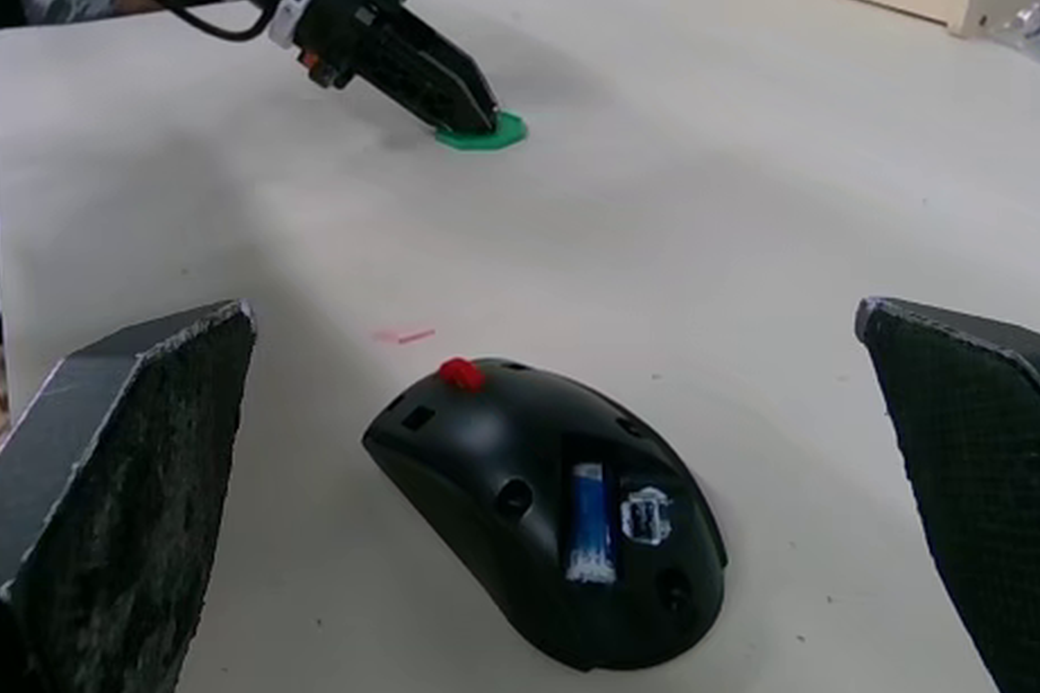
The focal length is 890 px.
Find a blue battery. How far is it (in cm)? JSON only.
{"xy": [589, 563], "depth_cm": 20.1}
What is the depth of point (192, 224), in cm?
38.7
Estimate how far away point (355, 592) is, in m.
0.226
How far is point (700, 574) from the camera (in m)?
0.206
